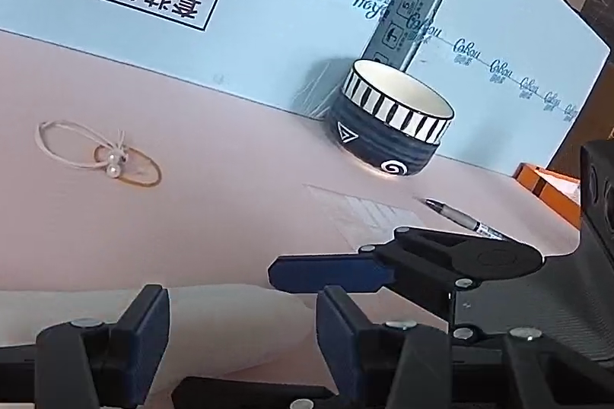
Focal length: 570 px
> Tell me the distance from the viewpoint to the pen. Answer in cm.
About 51.8 centimeters.
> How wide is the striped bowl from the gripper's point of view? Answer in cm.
Roughly 11.0 centimeters.
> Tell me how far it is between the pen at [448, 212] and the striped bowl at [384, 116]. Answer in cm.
About 11.2 centimeters apart.
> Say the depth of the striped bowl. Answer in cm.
Roughly 50.7 centimeters from the viewpoint.
